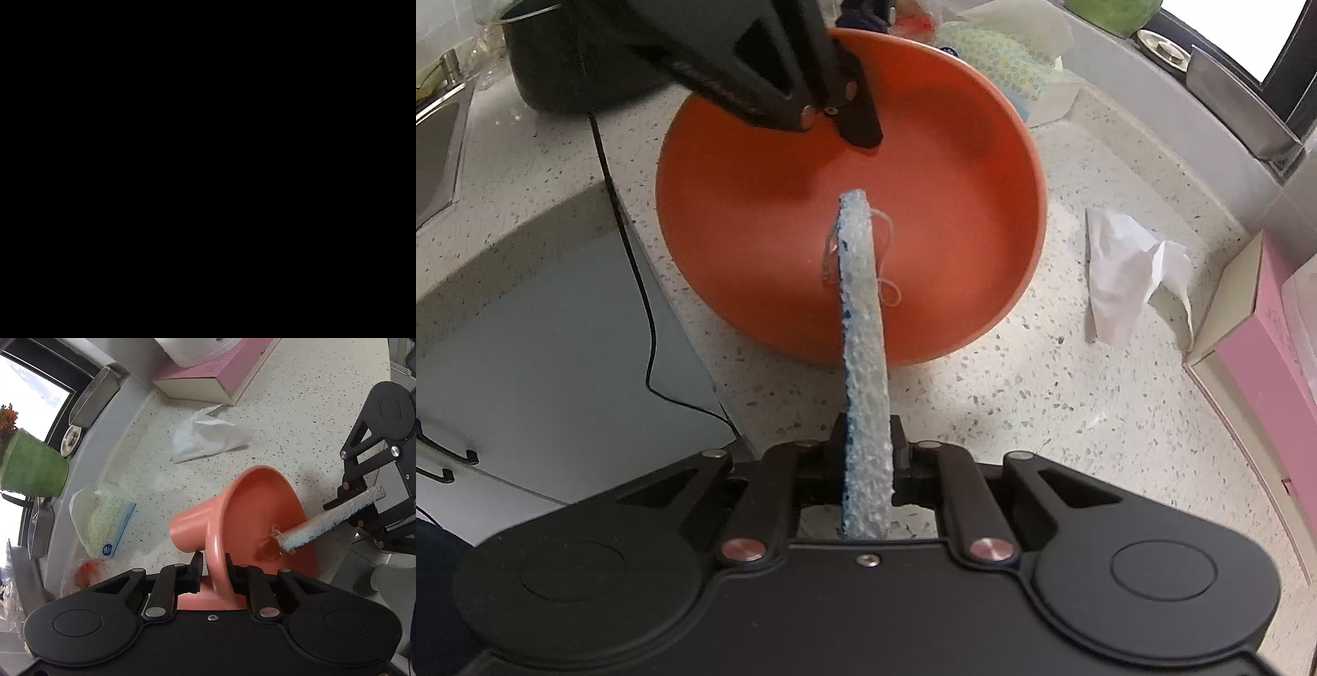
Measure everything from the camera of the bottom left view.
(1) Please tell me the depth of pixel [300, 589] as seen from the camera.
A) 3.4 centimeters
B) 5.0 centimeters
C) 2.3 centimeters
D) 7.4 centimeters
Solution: D
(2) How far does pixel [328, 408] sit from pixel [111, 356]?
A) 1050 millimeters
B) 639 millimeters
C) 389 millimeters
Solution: C
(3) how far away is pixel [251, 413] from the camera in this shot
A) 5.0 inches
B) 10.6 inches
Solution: B
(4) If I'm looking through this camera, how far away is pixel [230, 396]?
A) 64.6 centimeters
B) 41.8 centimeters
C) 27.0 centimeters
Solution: C
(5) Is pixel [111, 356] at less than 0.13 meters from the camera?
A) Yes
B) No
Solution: B
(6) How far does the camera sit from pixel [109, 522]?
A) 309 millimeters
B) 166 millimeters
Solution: A
